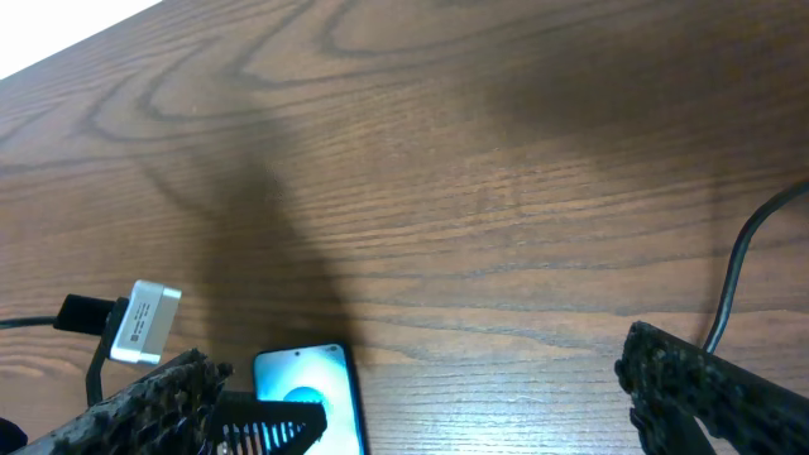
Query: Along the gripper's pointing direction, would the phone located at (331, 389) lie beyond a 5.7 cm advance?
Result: Yes.
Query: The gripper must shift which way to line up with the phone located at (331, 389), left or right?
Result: Left.
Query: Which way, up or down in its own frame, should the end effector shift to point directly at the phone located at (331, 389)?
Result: Down.
